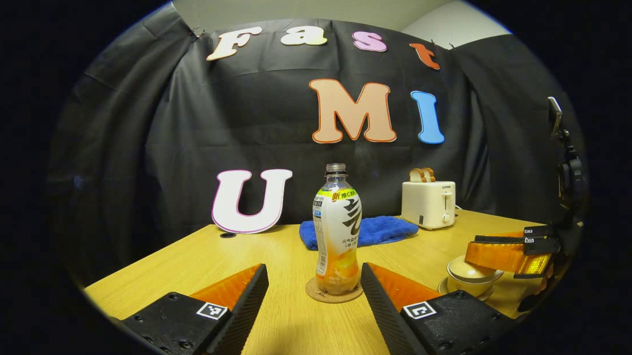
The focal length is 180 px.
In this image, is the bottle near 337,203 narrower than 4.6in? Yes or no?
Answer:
Yes.
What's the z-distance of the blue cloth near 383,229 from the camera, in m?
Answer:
Maybe 0.453m.
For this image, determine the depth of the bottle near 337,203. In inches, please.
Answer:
Maybe 7.6in.
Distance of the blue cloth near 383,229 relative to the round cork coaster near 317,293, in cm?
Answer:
roughly 29.4cm
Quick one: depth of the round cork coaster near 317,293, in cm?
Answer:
Approximately 22.2cm.
